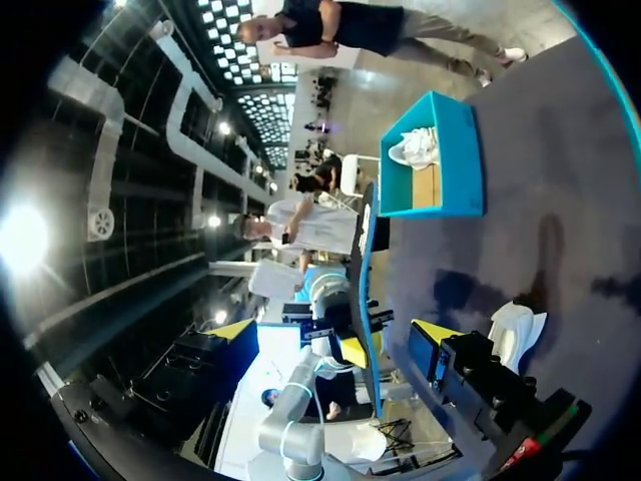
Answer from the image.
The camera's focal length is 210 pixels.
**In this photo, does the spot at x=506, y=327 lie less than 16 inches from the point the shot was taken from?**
yes

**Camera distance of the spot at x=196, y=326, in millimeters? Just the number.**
4655

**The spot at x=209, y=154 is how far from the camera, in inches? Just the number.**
198.9

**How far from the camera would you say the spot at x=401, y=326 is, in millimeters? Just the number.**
829

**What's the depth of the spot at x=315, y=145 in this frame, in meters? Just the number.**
6.396

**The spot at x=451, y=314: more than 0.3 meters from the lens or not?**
yes

